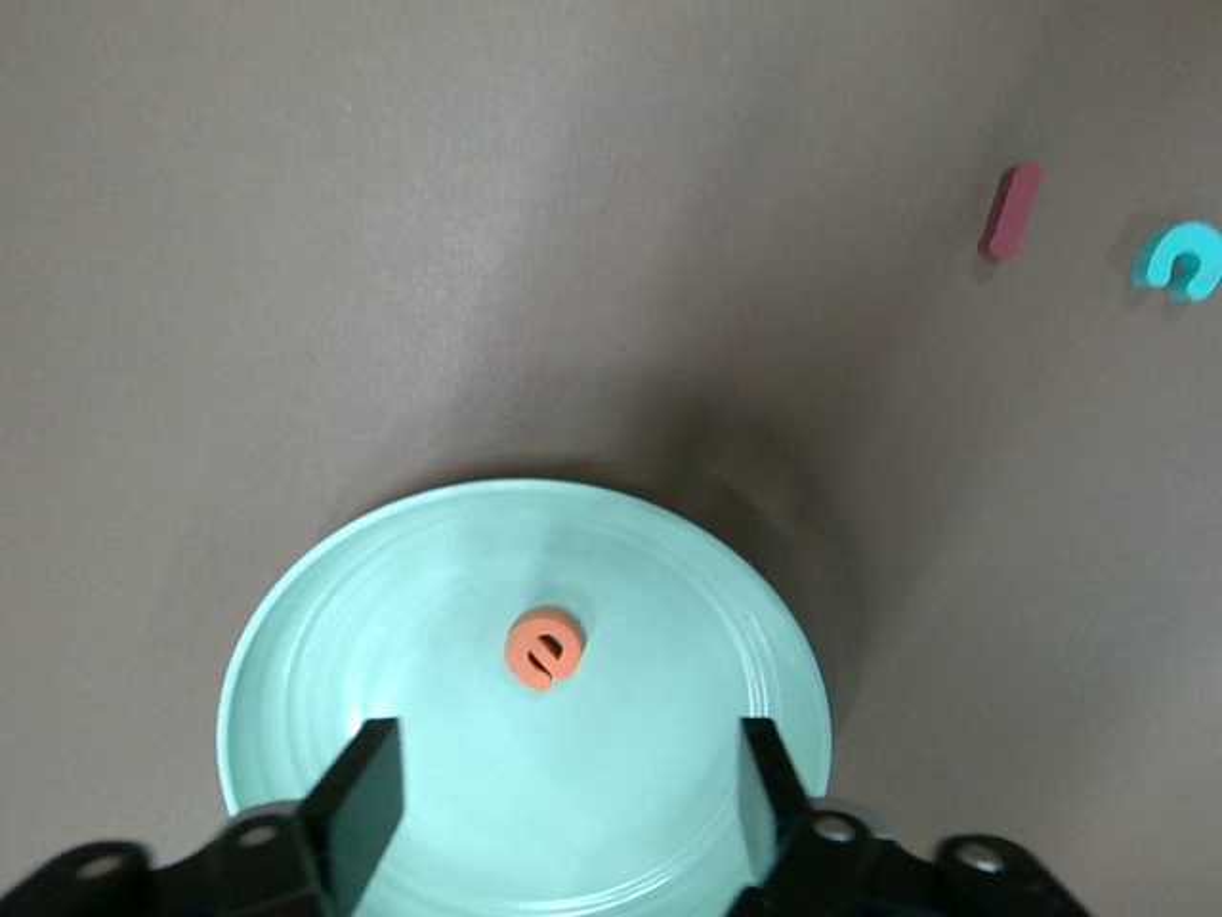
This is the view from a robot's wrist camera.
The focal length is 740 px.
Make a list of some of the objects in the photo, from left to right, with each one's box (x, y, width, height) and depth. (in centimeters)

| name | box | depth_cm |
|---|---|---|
| mint green plate | [218, 480, 613, 437] | 26.1 |
| turquoise plastic letter | [1132, 222, 90, 80] | 23.1 |

